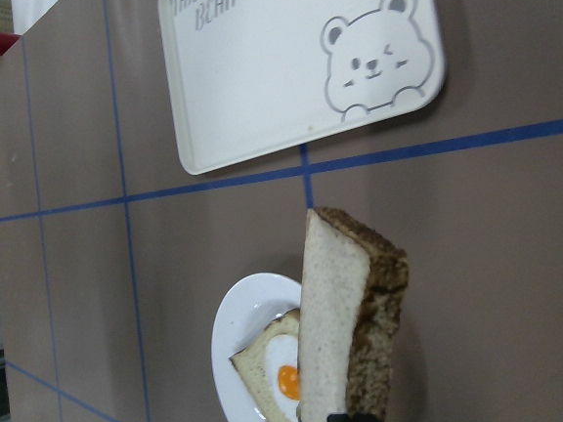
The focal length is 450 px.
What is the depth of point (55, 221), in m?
0.92
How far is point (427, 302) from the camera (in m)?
0.39
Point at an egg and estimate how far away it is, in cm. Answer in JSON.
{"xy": [281, 352], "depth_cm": 46.8}
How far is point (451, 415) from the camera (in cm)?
37.8
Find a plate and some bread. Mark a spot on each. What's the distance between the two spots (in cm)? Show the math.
Plate: pixel (261, 296), depth ~ 49.0 cm
Bread: pixel (355, 276), depth ~ 13.3 cm
Offset in the image plane ~ 11.0 cm
Depth offset = 49.0 - 13.3 = 35.7 cm
Total distance = sqrt(offset in the image plane**2 + depth offset**2) = sqrt(11.0**2 + 35.7**2) = 37.4 cm
